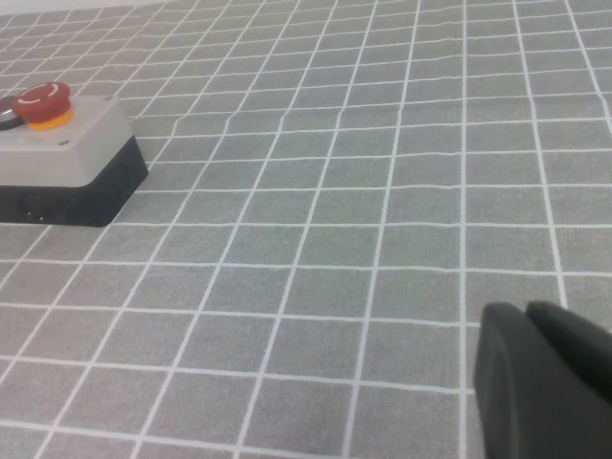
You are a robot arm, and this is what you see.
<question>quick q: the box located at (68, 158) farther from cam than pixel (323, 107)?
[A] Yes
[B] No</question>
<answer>B</answer>
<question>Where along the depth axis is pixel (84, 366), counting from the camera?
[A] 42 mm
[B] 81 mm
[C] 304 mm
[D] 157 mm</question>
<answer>C</answer>
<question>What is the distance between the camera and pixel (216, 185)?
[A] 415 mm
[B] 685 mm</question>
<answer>A</answer>
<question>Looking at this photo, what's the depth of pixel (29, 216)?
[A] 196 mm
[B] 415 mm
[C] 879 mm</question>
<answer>B</answer>
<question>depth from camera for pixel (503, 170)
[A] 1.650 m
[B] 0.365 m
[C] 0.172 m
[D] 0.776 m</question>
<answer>B</answer>
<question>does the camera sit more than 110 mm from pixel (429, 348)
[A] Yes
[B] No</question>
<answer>A</answer>
